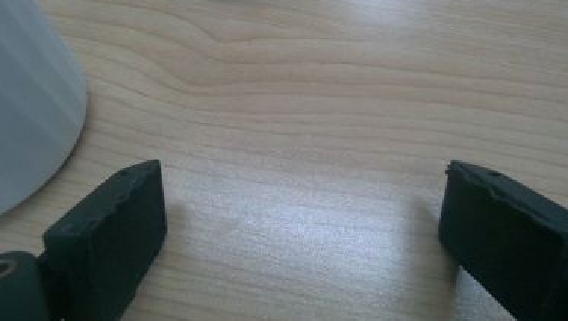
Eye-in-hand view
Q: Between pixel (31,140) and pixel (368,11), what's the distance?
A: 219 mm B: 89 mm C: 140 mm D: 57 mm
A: C: 140 mm
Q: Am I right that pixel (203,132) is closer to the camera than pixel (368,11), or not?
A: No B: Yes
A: B: Yes
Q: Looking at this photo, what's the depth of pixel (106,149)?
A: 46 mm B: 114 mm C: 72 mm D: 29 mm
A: B: 114 mm
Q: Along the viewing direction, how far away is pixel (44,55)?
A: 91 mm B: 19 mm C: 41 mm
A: A: 91 mm
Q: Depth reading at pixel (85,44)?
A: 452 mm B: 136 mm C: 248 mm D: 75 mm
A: B: 136 mm
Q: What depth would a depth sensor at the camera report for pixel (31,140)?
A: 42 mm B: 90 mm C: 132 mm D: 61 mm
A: B: 90 mm
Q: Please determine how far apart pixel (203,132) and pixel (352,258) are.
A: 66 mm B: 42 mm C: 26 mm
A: A: 66 mm
